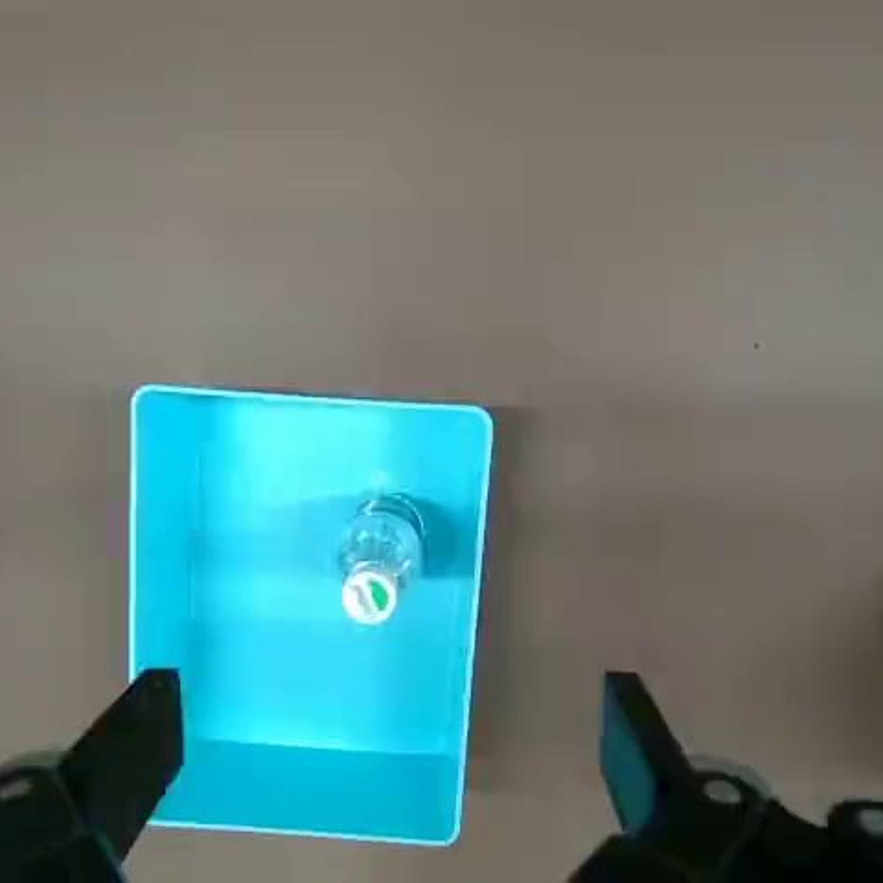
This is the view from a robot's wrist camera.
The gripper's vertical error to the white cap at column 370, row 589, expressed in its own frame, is 6.5 centimeters down.
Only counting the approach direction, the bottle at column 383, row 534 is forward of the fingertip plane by 37.0 centimeters.
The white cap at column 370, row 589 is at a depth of 42.4 centimeters.
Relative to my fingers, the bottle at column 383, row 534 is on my left.
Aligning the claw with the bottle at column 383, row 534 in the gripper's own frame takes 3.5 centimeters left and 5.8 centimeters down.
